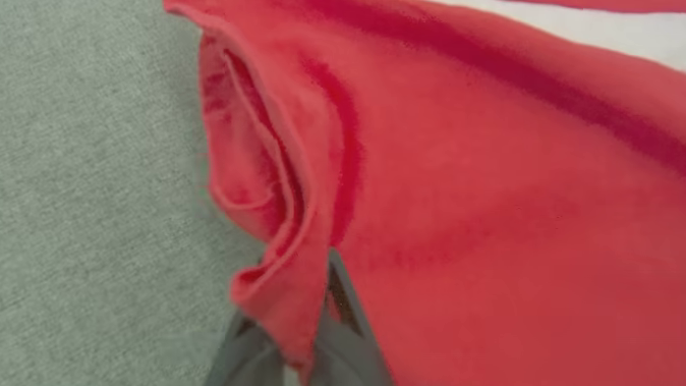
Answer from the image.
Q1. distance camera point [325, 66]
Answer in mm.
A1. Approximately 171 mm.

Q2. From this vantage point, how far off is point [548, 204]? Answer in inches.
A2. About 6.5 in from the camera.

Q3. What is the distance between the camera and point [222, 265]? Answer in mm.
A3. Around 157 mm.

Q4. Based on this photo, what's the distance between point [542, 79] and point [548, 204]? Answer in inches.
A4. It comes to 1.8 in.

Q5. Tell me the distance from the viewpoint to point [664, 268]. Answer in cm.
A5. 15.9 cm from the camera.

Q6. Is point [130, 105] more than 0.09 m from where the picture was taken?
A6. yep

